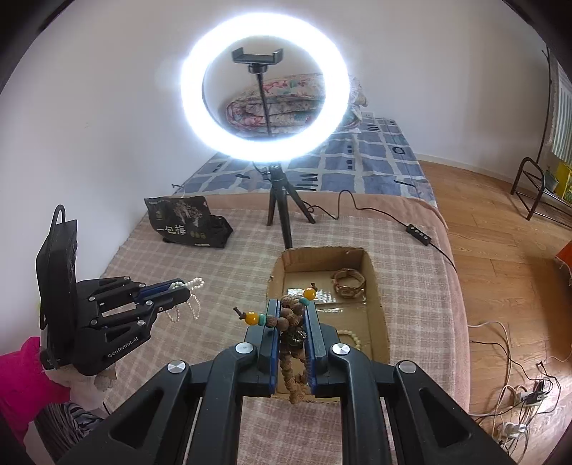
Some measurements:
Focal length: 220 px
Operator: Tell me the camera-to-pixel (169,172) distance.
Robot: 80.7 cm
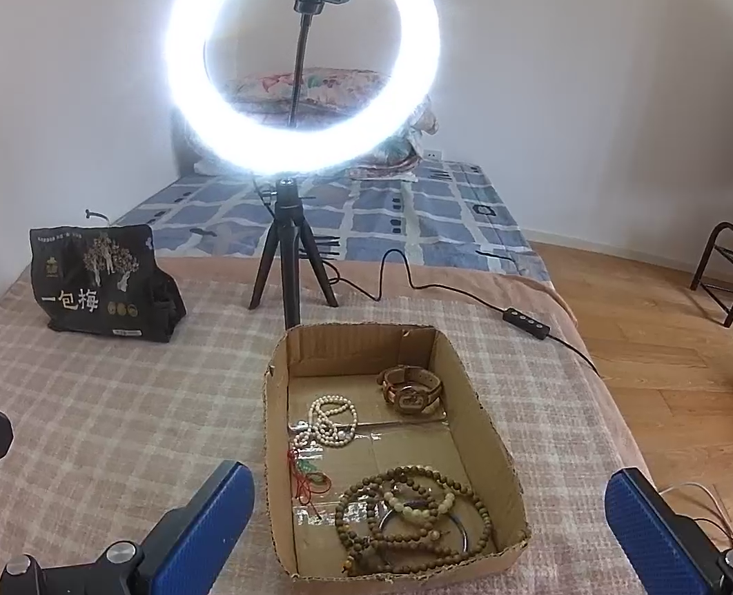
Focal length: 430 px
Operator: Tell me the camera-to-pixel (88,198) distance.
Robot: 82.6 cm
